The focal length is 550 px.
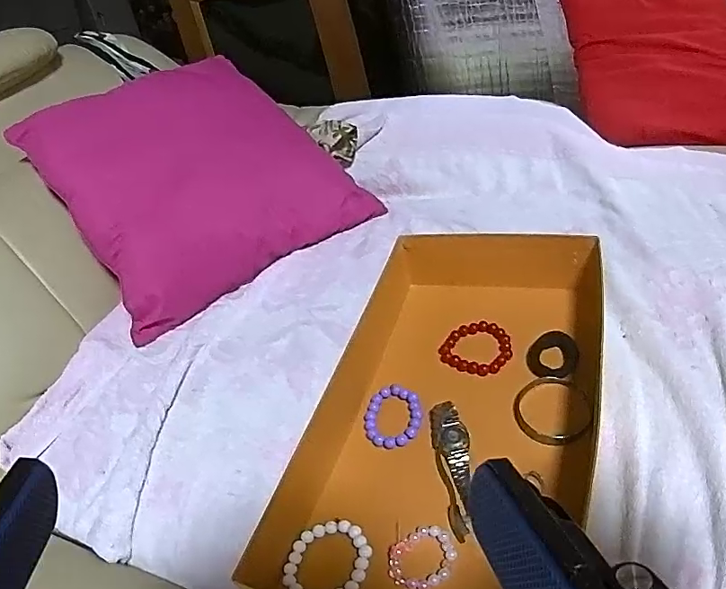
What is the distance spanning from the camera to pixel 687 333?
0.44 m

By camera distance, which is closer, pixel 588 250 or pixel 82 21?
pixel 588 250

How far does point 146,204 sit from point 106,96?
0.639ft

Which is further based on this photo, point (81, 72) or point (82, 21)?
point (82, 21)

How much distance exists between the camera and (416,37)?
3.992ft

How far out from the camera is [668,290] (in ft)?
1.62

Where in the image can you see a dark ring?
(556,354)

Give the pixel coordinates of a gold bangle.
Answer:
(553, 409)

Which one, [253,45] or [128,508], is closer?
[128,508]

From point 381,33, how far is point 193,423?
104.2 cm

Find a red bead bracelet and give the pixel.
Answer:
(475, 347)

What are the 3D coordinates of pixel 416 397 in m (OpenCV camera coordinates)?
(0.044, 0.082, 0.438)

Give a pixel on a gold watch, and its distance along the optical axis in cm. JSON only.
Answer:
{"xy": [449, 451], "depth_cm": 38.9}

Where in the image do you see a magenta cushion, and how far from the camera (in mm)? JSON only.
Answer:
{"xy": [189, 186], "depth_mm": 643}

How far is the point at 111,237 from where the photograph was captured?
0.60 metres

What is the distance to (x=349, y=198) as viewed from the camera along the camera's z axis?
757 mm

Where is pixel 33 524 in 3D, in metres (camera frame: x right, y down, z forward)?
(-0.060, 0.043, 0.083)

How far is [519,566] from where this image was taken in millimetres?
90

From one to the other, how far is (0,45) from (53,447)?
0.67m

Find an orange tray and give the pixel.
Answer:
(595, 325)

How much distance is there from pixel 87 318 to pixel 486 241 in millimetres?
472

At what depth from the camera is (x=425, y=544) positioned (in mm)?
339

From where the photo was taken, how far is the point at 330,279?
2.101ft
